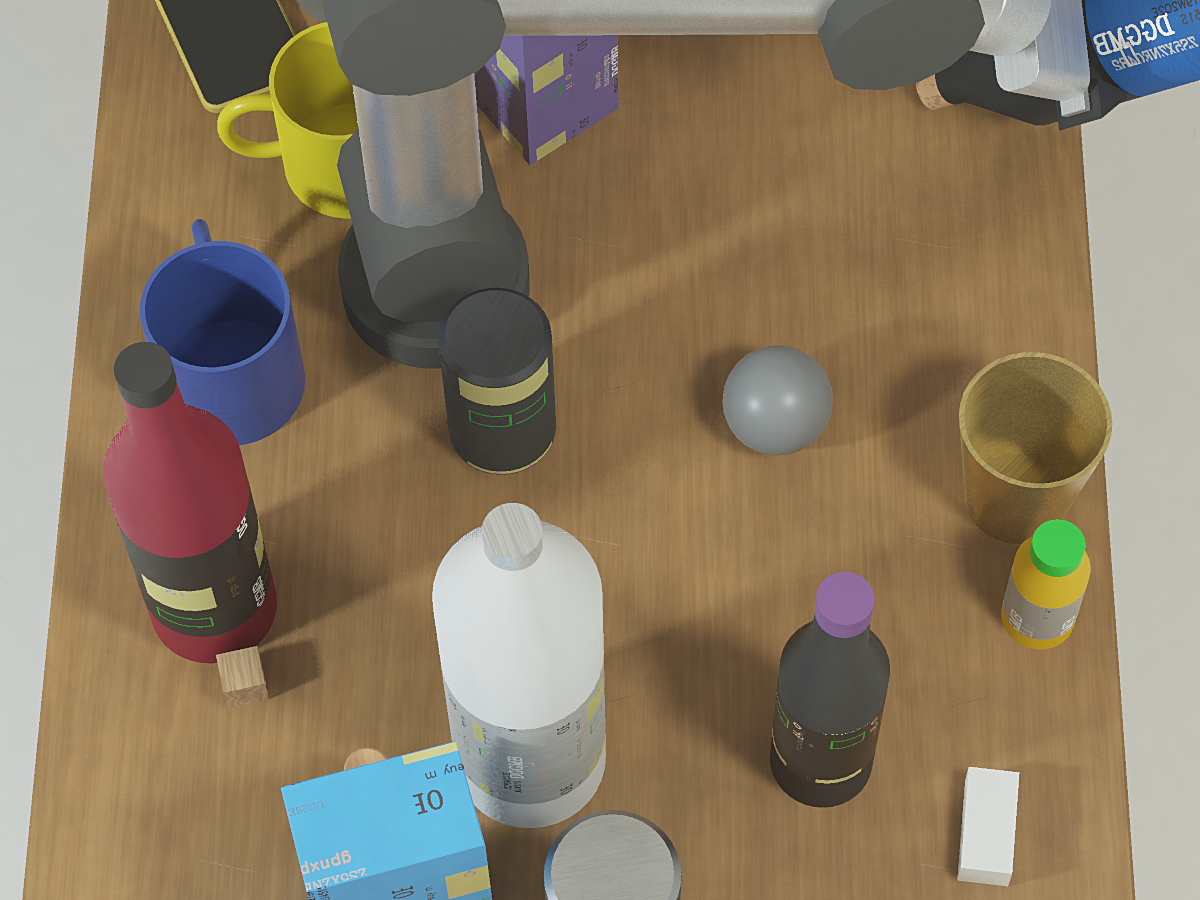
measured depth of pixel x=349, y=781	1.7 meters.
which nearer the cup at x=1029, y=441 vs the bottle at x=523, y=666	The bottle.
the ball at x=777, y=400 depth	1.9 meters.
